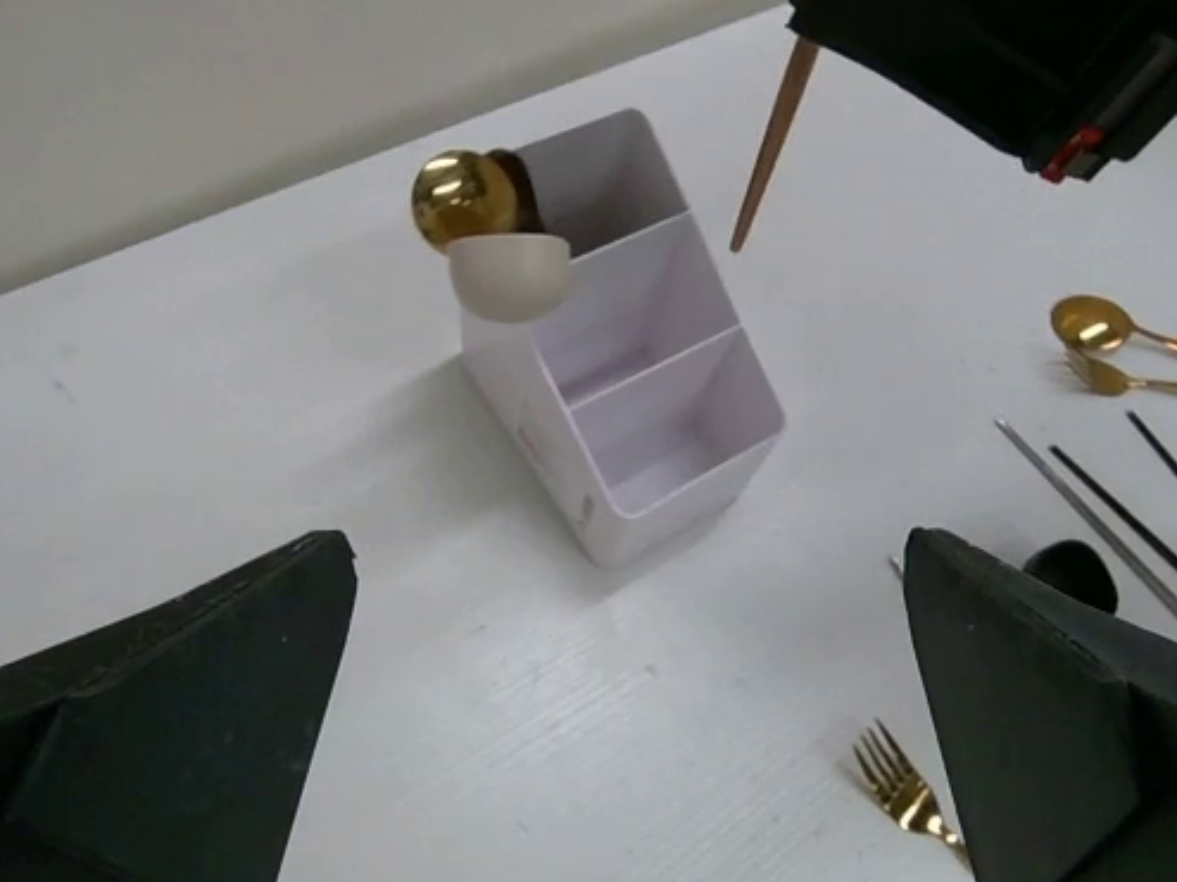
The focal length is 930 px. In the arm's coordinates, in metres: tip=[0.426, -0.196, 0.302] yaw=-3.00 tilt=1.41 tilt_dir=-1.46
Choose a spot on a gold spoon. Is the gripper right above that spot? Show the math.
Gold spoon: at (460, 200)
Going straight down, the gripper lands at: (531, 817)
Gap right in the image: about -0.046 m
Gap up in the image: about 0.191 m
Image right, in the arm's axes = (cos(yaw), sin(yaw)) = (cos(-3.00), sin(-3.00)) = (-0.990, -0.141)
Image up, in the arm's axes = (-sin(yaw), cos(yaw)) = (0.141, -0.990)
Move = gap right * image right + gap up * image up = -0.046 * (-0.990, -0.141) + 0.191 * (0.141, -0.990) = (0.072, -0.183) m
Target = tip + move = (0.426, -0.196) + (0.072, -0.183) = (0.498, -0.379) m
Length of the move = sqrt(0.072^2 + (-0.183)^2) = 0.197 m
Lined up (within 0.02 m)? 0.197 >= 0.02, so no
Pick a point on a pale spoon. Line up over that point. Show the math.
Pale spoon: at (514, 274)
Going straight down, the gripper lands at: (531, 817)
Gap right in the image: about -0.024 m
Gap up in the image: about 0.159 m
Image right, in the arm's axes = (cos(yaw), sin(yaw)) = (cos(-3.00), sin(-3.00)) = (-0.990, -0.141)
Image up, in the arm's axes = (-sin(yaw), cos(yaw)) = (0.141, -0.990)
Move = gap right * image right + gap up * image up = -0.024 * (-0.990, -0.141) + 0.159 * (0.141, -0.990) = (0.046, -0.154) m
Target = tip + move = (0.426, -0.196) + (0.046, -0.154) = (0.472, -0.350) m
Length of the move = sqrt(0.046^2 + (-0.154)^2) = 0.161 m
Lined up already (within 0.02 m)? 0.161 >= 0.02, so no
